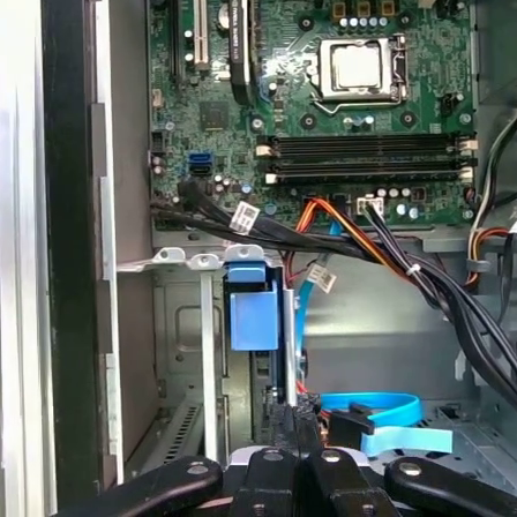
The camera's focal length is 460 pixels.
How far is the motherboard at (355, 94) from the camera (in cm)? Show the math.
True size ≈ 24.1 cm
Endpoints: (151, 94), (471, 94)
Apparent size = 471 − 151 = 320 px
Depth = focal length × true size ÷ apparent size = 460 × 24.1 ÷ 320 = 34.6 cm
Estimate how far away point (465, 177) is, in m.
0.32
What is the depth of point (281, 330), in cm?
21.6
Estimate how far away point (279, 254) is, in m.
0.30
